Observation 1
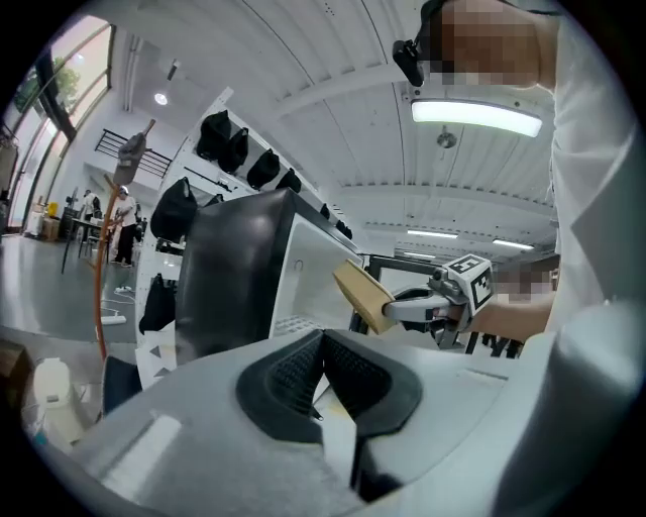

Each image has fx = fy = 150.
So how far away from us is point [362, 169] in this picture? Relative to the camera, point [362, 169] sits at a depth of 2306 millimetres.
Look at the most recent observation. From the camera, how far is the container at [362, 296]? Relative to the camera, the container at [362, 296] sits at a depth of 254 millimetres.
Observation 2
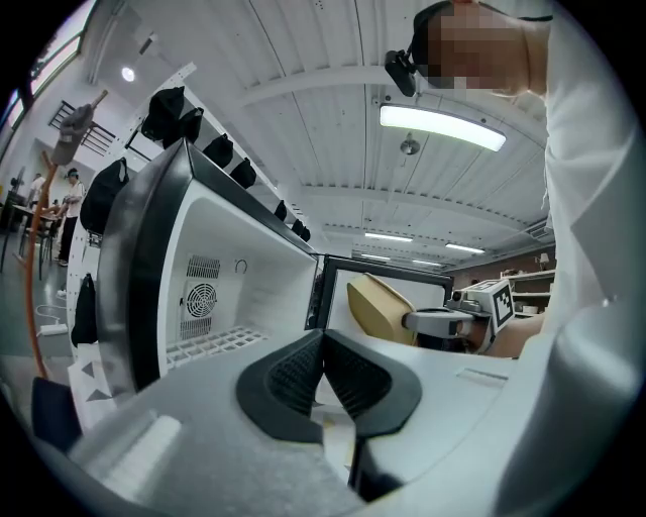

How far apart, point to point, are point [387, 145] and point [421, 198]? The real-world distance between point [387, 145] and point [421, 198] is approximately 1292 millimetres.
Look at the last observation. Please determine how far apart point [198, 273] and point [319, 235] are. The 3D distance between point [198, 273] and point [319, 235] comes to 4353 millimetres.
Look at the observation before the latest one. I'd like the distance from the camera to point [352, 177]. The camera depth at point [352, 177] is 2600 millimetres.
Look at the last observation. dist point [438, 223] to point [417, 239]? A straight line from point [438, 223] to point [417, 239] would be 1022 millimetres long.
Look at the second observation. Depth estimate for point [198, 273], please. Seen from the camera, point [198, 273] lies at a depth of 282 millimetres.
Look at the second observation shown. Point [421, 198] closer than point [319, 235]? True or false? True.
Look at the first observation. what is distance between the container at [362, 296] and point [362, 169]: The direct distance between the container at [362, 296] and point [362, 169] works out to 2626 millimetres.
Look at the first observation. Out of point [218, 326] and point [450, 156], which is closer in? Comparing point [218, 326] with point [450, 156], the nearer to the camera is point [218, 326].
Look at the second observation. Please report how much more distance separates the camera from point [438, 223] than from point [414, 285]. The additional distance from the camera to point [438, 223], beyond point [414, 285], is 2690 millimetres.
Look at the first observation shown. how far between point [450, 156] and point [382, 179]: The 3D distance between point [450, 156] and point [382, 179] comes to 1194 millimetres.
